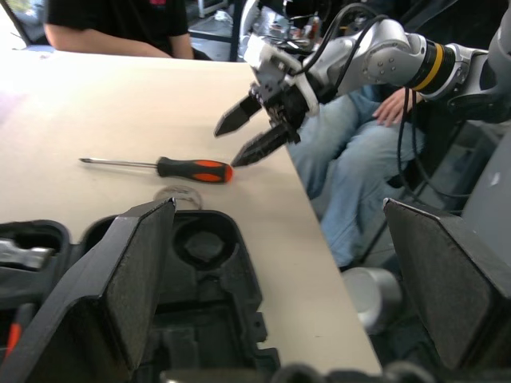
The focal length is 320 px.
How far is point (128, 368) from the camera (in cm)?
6.8
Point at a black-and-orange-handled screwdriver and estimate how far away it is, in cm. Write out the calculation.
Position in the image: (203, 171)
Opposite edges: (85, 158), (232, 174)
Size in the image = sqrt((232 - 85)^2 + (174 - 158)^2) = 148 px
Actual size: about 18.4 cm
Distance from the camera = focal length * actual size / size in the image = 320 * 18.4 / 148 = 39.8 cm
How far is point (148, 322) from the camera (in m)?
0.078
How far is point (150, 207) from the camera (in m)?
0.087
